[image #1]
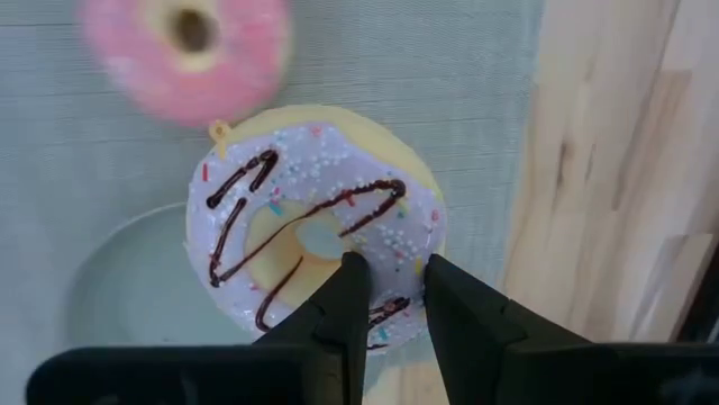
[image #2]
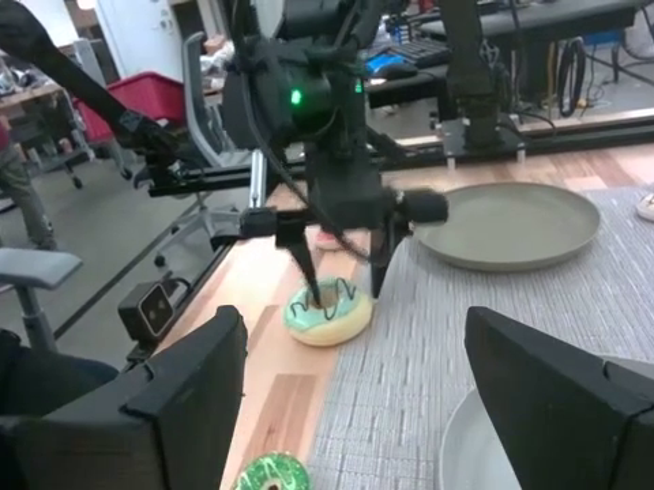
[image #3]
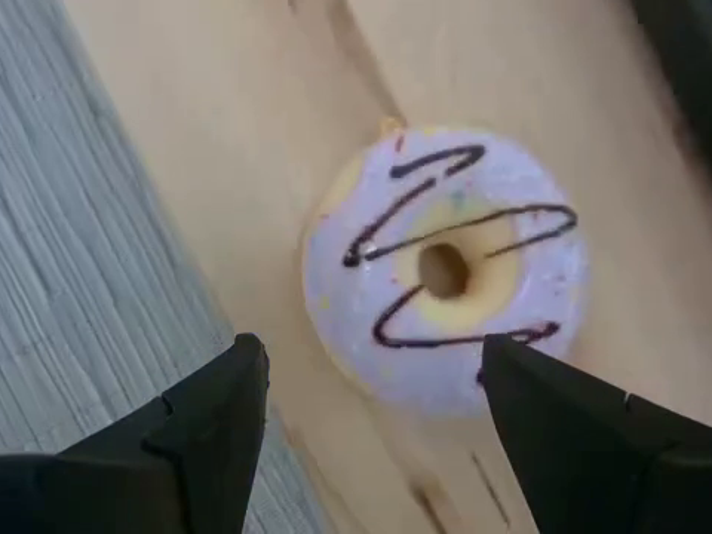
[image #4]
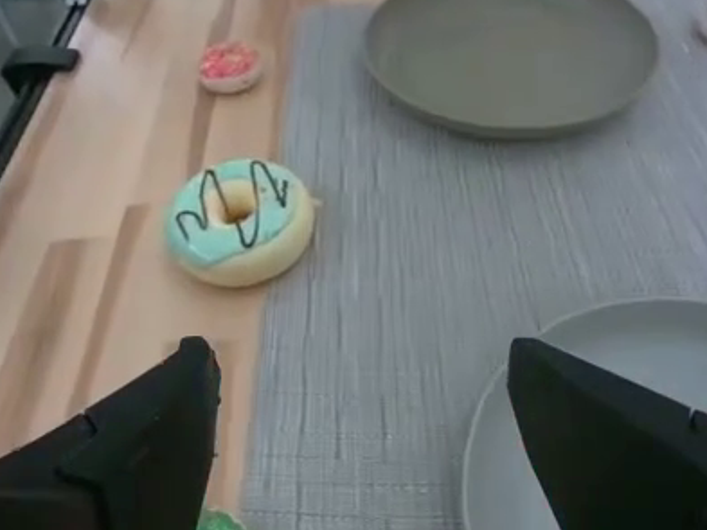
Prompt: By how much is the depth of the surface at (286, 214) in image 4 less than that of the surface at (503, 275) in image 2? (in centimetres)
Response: 14 centimetres

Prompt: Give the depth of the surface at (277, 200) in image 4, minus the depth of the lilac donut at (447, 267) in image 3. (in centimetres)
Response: 16 centimetres

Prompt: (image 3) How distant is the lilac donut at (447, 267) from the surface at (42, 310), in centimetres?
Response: Around 12 centimetres

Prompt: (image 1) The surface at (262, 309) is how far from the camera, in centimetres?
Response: Around 11 centimetres

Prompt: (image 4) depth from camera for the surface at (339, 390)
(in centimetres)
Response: Around 28 centimetres

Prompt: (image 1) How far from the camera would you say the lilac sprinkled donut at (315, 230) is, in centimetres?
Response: Around 11 centimetres

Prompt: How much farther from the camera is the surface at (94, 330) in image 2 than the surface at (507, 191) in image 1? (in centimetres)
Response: 176 centimetres

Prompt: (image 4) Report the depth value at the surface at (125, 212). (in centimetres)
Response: Around 35 centimetres

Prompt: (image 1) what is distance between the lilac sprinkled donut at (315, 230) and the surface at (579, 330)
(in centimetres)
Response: Around 28 centimetres

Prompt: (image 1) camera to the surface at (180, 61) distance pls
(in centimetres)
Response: Around 16 centimetres

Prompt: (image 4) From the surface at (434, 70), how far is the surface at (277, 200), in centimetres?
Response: Around 18 centimetres

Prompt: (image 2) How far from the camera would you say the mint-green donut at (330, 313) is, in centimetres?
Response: Around 40 centimetres

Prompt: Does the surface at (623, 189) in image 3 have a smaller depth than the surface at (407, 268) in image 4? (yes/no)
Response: Yes

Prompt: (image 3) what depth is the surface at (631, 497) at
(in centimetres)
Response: Around 6 centimetres

